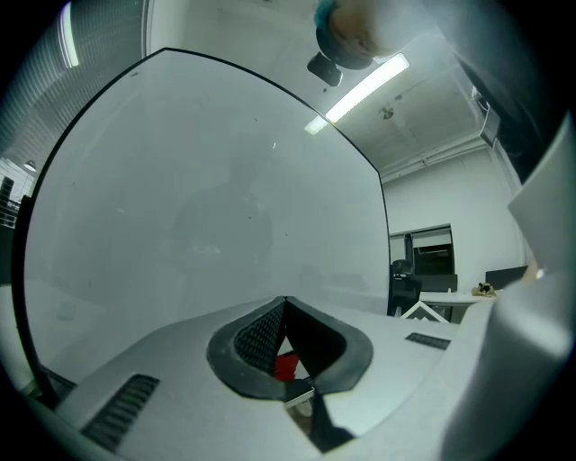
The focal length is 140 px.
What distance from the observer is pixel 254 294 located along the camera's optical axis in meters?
0.196

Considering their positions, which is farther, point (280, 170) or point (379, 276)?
point (379, 276)

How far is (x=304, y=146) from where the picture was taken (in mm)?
319

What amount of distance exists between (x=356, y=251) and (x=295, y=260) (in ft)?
0.747

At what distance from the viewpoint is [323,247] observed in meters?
0.296

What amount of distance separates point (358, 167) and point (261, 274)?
533mm

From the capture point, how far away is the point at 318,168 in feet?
1.086

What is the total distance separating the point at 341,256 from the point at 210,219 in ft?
0.989

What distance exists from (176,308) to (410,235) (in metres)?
3.478

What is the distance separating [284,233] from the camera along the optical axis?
0.245 m

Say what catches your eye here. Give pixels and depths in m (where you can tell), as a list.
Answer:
- ceiling lamp [360, 89]
- office chair [401, 281]: 1.295 m
- whiteboard [198, 198]: 0.174 m

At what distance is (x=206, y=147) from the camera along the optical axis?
18.8 cm

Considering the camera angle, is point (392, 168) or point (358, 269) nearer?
point (358, 269)

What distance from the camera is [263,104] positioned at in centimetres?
26.9

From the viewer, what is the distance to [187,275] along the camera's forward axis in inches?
5.94

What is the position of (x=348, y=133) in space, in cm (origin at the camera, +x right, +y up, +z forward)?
(118.0, 181.3, 217.1)

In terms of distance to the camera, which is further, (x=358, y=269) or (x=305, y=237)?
(x=358, y=269)

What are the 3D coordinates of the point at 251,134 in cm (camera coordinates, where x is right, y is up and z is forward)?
(-7.2, 18.9, 23.9)
